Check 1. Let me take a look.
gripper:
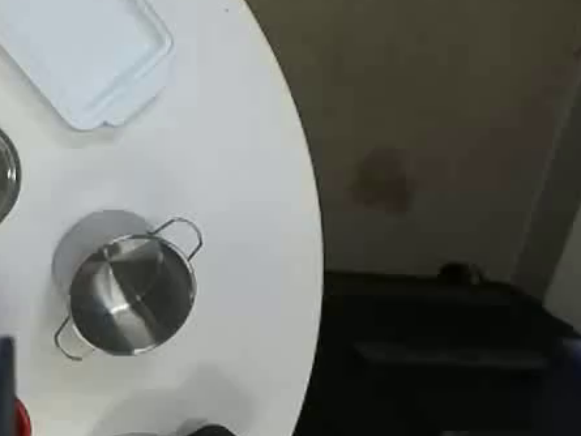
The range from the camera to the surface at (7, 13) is 63cm.
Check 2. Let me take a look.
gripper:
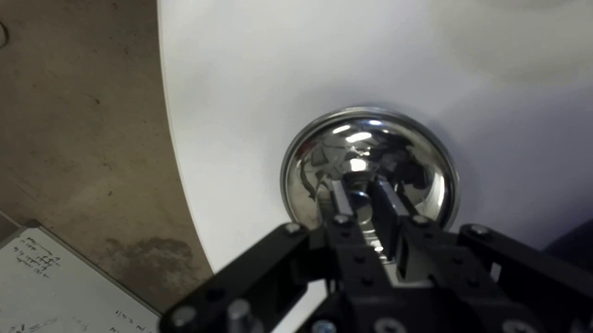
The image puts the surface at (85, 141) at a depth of 115cm.
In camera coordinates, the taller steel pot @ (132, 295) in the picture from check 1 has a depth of 66cm.
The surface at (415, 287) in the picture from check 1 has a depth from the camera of 155cm.
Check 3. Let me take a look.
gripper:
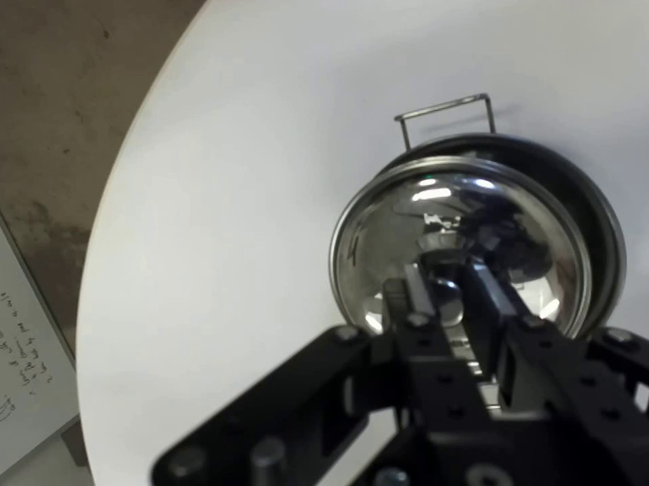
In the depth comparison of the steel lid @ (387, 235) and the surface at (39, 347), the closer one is the steel lid @ (387, 235).
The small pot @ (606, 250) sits 17cm from the camera.
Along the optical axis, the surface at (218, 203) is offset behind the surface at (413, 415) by 17cm.
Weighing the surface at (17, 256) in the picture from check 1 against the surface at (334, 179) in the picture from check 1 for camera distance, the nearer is the surface at (17, 256) in the picture from check 1.
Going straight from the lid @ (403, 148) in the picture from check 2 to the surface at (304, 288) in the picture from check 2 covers 10cm.
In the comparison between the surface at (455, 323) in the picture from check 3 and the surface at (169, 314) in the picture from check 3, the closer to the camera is the surface at (455, 323) in the picture from check 3.
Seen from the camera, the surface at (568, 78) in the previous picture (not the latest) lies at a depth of 18cm.
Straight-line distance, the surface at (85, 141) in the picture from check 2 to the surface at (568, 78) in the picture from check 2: 130cm.
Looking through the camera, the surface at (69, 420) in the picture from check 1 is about 76cm away.
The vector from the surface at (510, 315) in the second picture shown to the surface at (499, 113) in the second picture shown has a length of 14cm.
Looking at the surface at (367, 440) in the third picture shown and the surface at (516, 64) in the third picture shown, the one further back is the surface at (367, 440) in the third picture shown.
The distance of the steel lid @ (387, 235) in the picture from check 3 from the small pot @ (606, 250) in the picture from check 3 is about 8cm.
